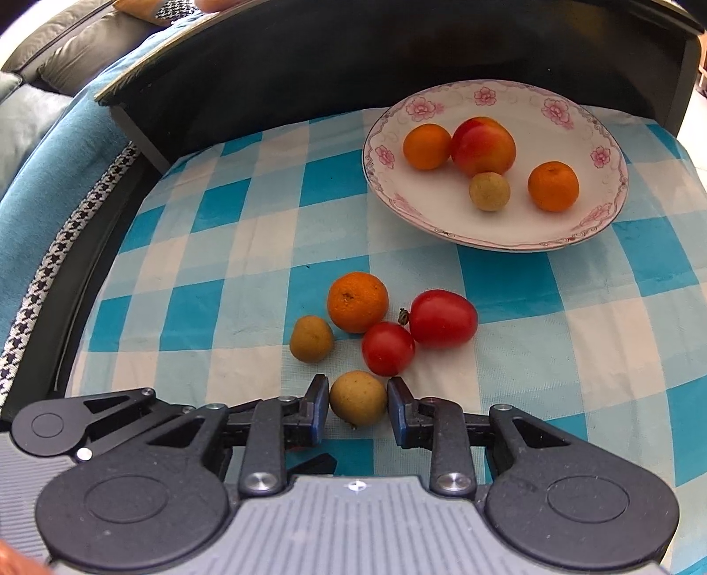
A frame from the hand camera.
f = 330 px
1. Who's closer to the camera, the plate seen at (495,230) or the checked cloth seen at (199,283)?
The plate.
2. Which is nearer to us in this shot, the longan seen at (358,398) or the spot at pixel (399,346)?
The longan seen at (358,398).
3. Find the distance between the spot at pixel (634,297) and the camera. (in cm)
14.2 cm.
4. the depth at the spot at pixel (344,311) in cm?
17.0 cm.
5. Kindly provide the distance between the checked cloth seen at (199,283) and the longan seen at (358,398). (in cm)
17.6 cm.
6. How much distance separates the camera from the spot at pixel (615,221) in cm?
16.4 cm.
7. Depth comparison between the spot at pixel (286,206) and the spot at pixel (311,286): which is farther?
The spot at pixel (286,206).
